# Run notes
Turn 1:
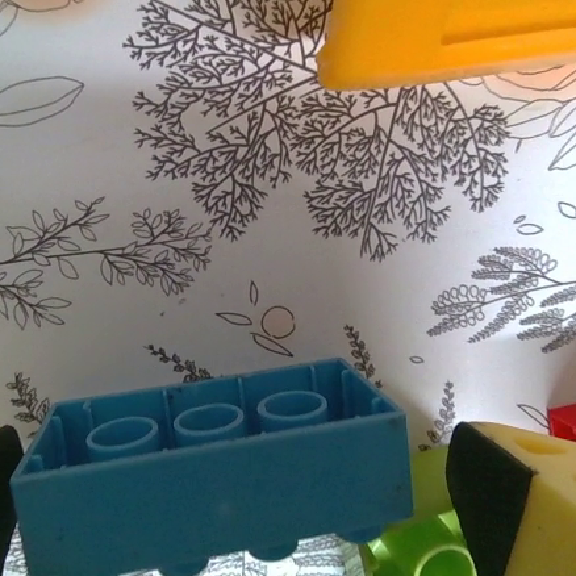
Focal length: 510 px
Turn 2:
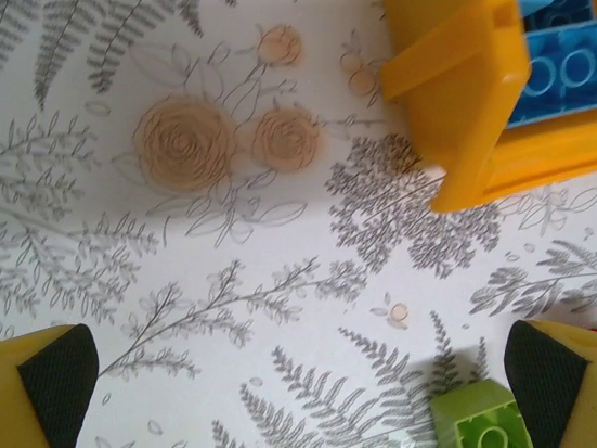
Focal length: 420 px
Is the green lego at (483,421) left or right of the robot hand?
Right, that's it.
